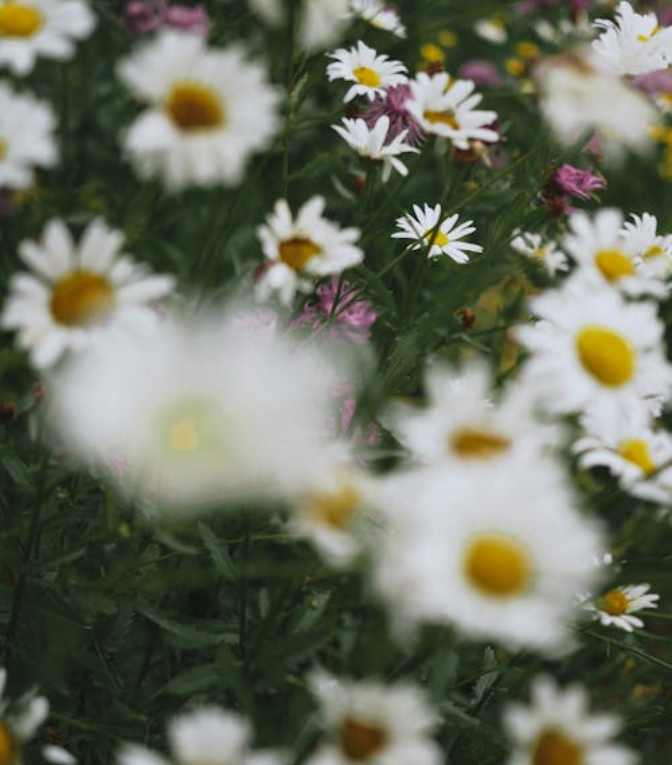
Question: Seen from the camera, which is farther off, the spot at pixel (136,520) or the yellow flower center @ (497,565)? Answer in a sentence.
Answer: For the spot at pixel (136,520) versus the yellow flower center @ (497,565), the deeper object is the spot at pixel (136,520).

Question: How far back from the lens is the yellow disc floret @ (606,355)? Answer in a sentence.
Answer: In this image, the depth of the yellow disc floret @ (606,355) is roughly 41 cm.

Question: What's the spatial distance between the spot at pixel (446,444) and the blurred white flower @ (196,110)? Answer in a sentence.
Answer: In the real scene, the spot at pixel (446,444) and the blurred white flower @ (196,110) are separated by 12 cm, point to point.

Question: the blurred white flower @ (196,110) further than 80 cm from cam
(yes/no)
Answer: No

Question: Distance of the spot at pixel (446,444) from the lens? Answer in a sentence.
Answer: The distance from the camera to the spot at pixel (446,444) is 39 cm.

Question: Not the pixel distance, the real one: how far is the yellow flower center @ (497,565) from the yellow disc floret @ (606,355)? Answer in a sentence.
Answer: The yellow flower center @ (497,565) and the yellow disc floret @ (606,355) are 8 cm apart.

